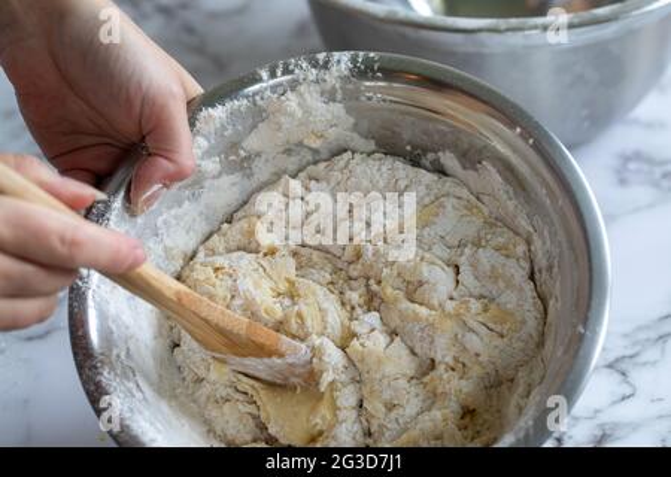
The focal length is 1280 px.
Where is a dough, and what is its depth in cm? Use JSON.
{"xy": [375, 322], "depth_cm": 63.6}
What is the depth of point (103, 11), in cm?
66.6
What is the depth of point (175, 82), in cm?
65.7
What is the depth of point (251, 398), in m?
0.630
